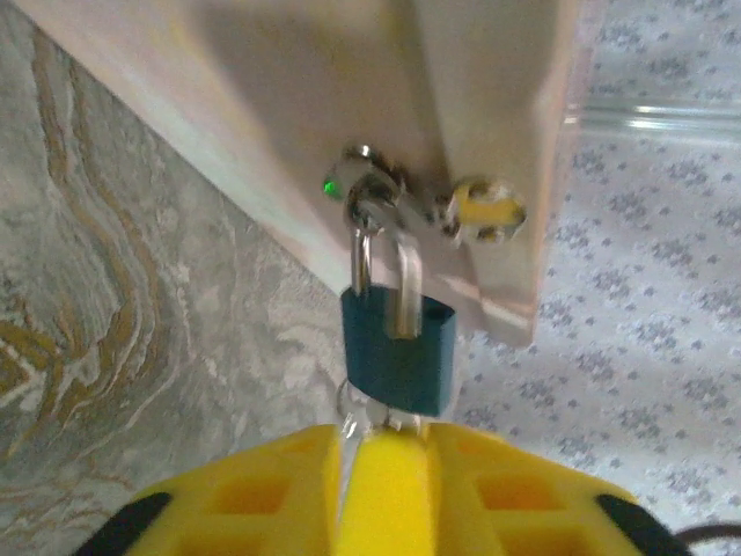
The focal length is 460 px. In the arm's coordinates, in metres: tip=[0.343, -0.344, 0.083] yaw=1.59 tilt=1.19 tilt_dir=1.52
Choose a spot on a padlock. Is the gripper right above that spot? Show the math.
Padlock: at (400, 330)
Where the gripper would land: (146, 371)
Offset right in the image ≈ 0.011 m
Offset up in the image ≈ 0.023 m
Image right, in the arm's axes = (cos(yaw), sin(yaw)) = (cos(1.59), sin(1.59)) = (-0.019, 1.000)
Image up, in the arm's axes = (-sin(yaw), cos(yaw)) = (-1.000, -0.019)
Move = offset right × image right + offset up × image up = 0.011 × (-0.019, 1.000) + 0.023 × (-1.000, -0.019) = (-0.023, 0.011) m
Target = tip + move = (0.343, -0.344) + (-0.023, 0.011) = (0.320, -0.333) m
Distance to move = √((-0.023)² + 0.011²) = 0.025 m
Lined up (within 0.02 m)? 0.025 ≥ 0.02, so no
